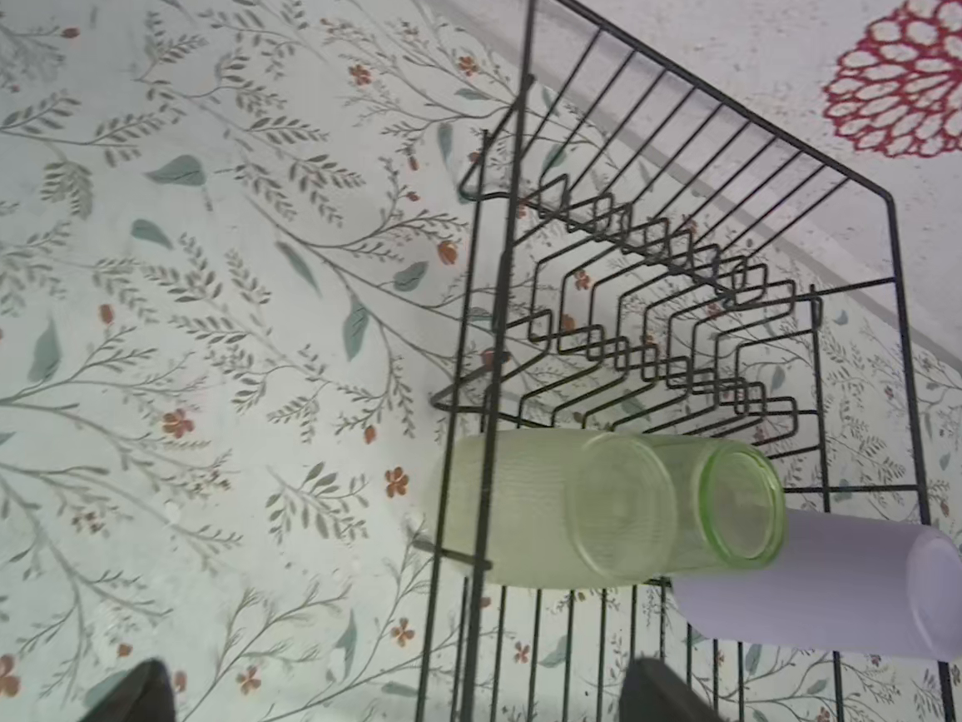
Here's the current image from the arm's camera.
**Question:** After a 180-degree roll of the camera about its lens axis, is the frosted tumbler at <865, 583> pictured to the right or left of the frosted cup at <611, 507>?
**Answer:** left

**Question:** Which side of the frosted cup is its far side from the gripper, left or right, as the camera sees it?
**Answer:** right

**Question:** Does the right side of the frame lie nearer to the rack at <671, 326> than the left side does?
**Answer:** yes

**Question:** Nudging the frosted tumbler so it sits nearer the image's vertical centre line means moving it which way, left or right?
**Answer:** left

